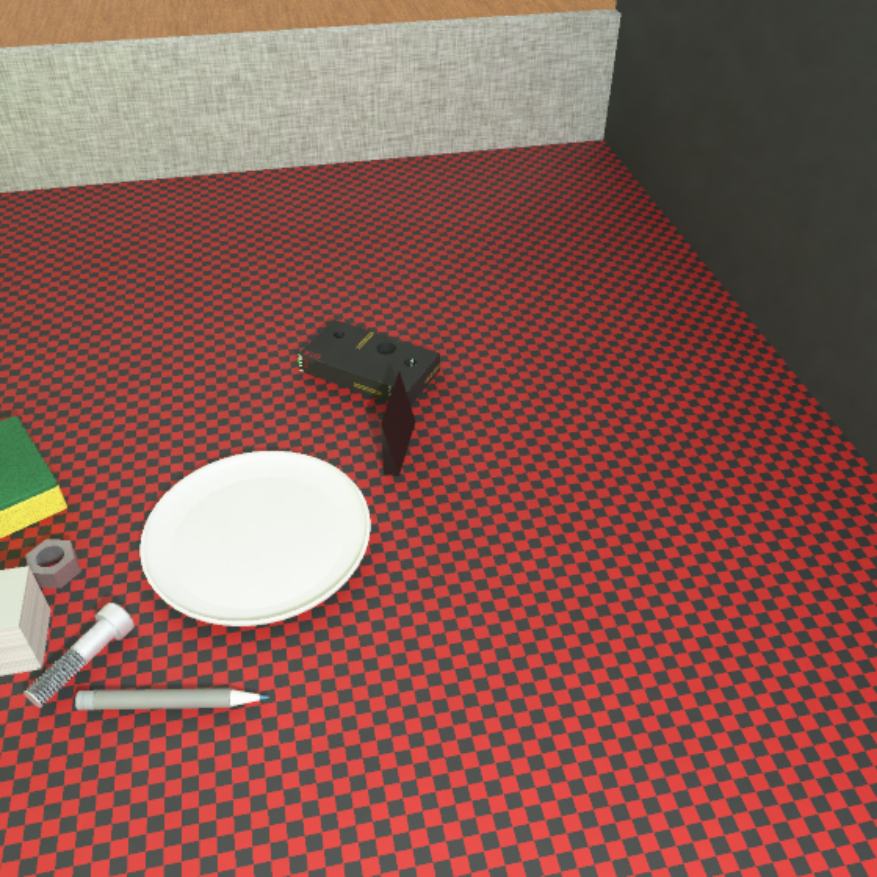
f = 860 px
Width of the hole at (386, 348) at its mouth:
1.9 centimeters
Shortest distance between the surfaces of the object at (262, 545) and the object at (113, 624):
2.4 centimeters
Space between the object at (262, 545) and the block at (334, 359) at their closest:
10.4 centimeters
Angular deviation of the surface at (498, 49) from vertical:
0 degrees
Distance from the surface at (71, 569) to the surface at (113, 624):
7.7 centimeters
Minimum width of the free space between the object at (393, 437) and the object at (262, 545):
3.2 centimeters
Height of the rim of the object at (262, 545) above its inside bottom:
1.1 centimeters
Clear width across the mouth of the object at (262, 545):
16.9 centimeters
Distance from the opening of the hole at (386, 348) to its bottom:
1.0 centimeters
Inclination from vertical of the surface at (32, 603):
0 degrees
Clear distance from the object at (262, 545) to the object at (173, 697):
4.7 centimeters
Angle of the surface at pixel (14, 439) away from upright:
90 degrees
